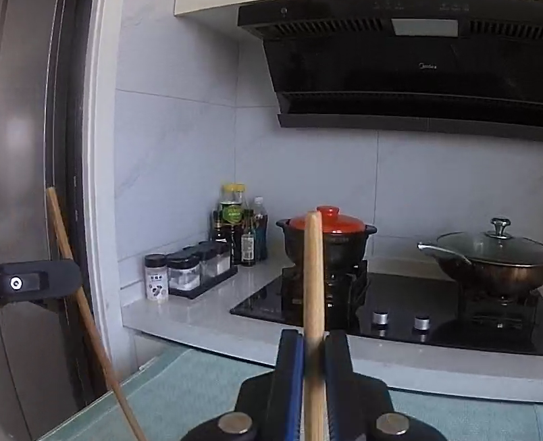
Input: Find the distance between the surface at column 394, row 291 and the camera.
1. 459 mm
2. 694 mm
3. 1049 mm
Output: 3.
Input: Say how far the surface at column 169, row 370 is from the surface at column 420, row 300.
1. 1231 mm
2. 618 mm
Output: 2.
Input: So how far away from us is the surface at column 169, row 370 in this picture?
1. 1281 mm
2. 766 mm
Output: 2.
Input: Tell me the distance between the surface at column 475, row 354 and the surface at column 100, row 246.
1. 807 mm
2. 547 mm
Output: 1.
